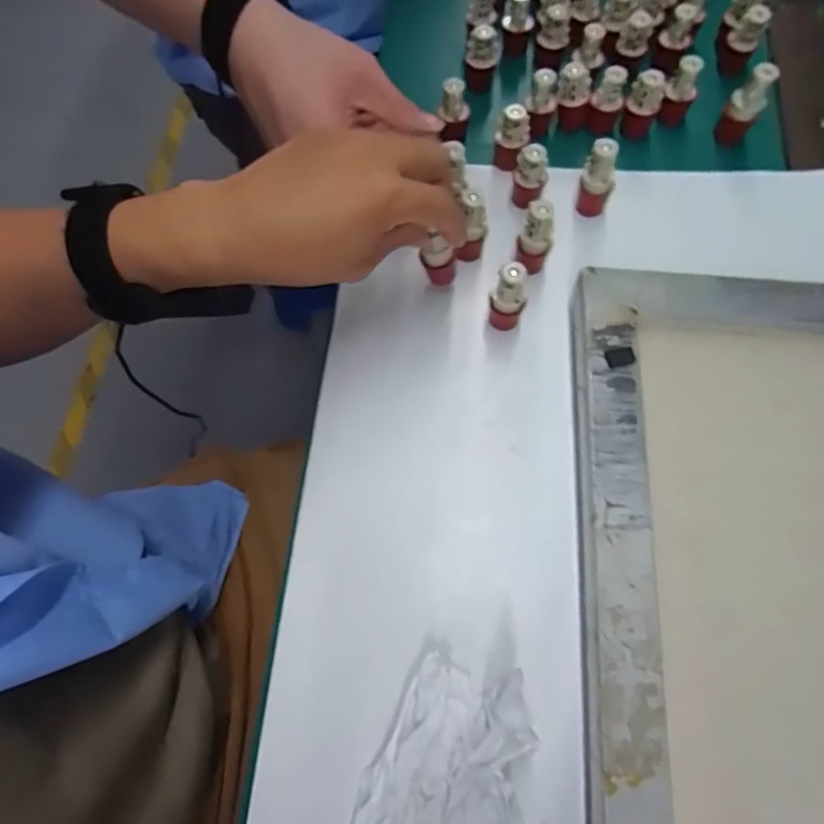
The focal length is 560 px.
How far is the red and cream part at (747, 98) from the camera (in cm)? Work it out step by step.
Edge pixels: (774, 64), (717, 143)
Real size ≈ 6.7 cm
Apparent size = √((774 − 717)² + (143 − 64)²) = 97 px
Distance from the camera = focal length × real size ÷ apparent size = 560 × 6.7 ÷ 97 = 38.7 cm
